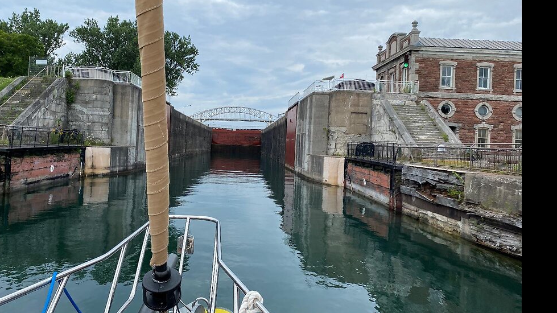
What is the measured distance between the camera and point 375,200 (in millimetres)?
17055

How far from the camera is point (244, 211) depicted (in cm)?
1454

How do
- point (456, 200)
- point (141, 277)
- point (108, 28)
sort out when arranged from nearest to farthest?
point (141, 277)
point (456, 200)
point (108, 28)

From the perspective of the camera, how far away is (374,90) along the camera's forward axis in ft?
81.2

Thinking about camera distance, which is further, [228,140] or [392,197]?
[228,140]

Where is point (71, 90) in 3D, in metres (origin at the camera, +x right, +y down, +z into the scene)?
(-14.58, -4.63, 22.44)

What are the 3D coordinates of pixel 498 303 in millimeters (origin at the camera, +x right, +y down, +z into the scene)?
(4307, 2889, 7231)

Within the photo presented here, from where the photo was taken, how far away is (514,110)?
27.2 m

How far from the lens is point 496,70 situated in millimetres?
26944

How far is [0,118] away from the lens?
706 inches

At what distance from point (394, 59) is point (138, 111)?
21.8m

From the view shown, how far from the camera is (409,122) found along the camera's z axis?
903 inches

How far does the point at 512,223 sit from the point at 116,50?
48689mm

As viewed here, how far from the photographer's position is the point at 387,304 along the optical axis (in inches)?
276

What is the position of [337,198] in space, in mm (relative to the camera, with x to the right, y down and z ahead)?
(3094, 2196, 18346)

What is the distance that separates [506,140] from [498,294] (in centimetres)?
2383

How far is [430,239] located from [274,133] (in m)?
40.3

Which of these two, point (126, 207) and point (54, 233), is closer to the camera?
point (54, 233)

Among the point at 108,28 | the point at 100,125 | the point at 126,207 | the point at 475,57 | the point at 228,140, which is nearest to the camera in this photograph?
the point at 126,207

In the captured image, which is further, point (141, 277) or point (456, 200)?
point (456, 200)

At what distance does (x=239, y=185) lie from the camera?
73.8 ft

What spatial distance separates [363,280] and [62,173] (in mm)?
17190

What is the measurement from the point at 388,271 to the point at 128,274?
6.18m
